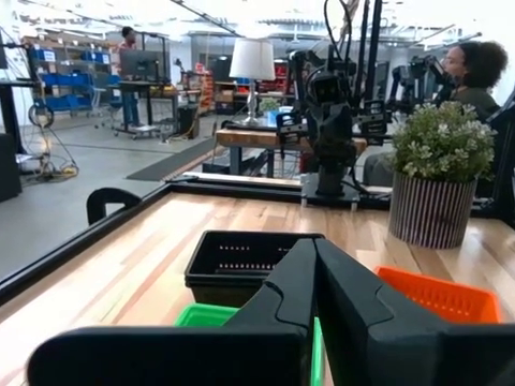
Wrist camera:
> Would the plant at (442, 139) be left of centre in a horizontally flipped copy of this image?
Yes.
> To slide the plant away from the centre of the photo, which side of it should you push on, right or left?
Left.
